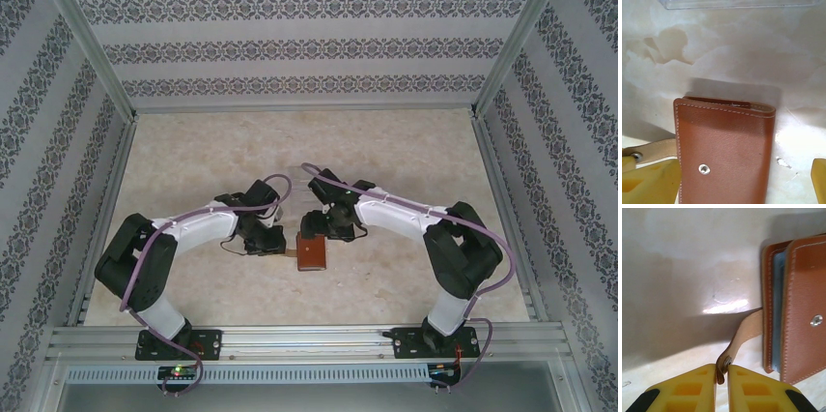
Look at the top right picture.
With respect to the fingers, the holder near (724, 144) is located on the left.
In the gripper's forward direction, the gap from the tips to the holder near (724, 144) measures 24 millimeters.
